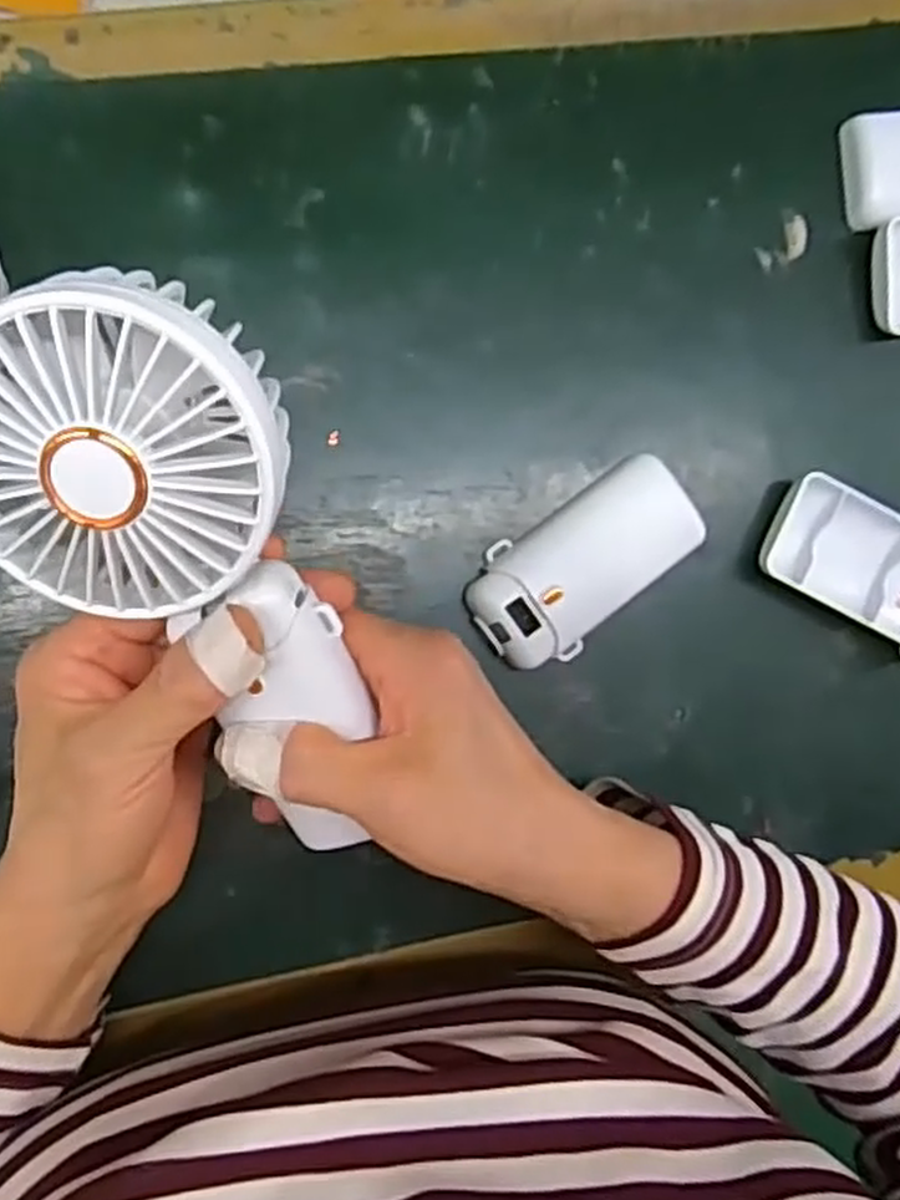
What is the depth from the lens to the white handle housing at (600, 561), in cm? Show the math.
Opposite edges: (482, 635), (690, 499)
Real size parallel to the image plane ≈ 9.6 cm
Size in pixels = √((690 − 482)² + (635 − 499)²) = 249 px
Focal length ≈ 950 px
Distance from the camera = focal length × real size / size in pixels = 950 × 9.6 / 249 = 36.6 cm
